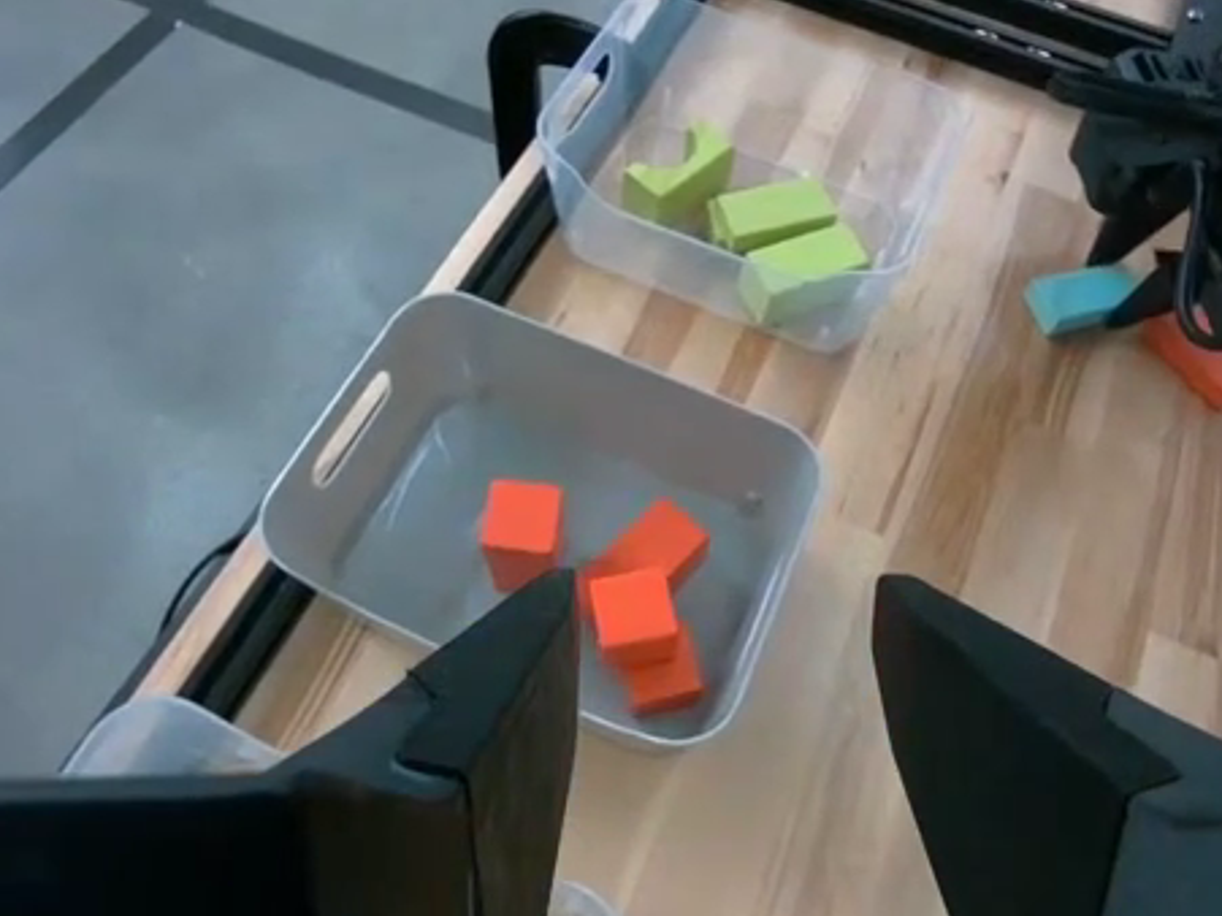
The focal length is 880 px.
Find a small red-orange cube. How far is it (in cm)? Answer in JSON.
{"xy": [524, 502], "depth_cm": 35.7}
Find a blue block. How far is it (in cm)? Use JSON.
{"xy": [1074, 299], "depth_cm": 48.0}
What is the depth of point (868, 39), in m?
0.587
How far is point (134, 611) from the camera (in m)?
1.249
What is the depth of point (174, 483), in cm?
133.9
